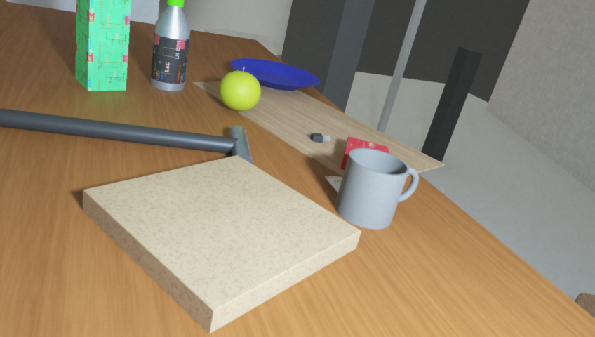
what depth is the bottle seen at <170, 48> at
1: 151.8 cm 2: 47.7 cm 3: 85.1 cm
3: 85.1 cm
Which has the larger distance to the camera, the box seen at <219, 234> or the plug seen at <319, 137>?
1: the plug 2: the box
1: the plug
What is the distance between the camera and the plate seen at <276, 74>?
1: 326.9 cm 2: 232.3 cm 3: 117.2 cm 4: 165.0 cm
3: 117.2 cm
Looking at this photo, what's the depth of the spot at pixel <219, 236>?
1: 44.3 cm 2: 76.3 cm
1: 44.3 cm
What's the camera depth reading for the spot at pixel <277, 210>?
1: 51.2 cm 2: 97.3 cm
1: 51.2 cm
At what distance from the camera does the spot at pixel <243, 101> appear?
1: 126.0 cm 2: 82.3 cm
2: 82.3 cm
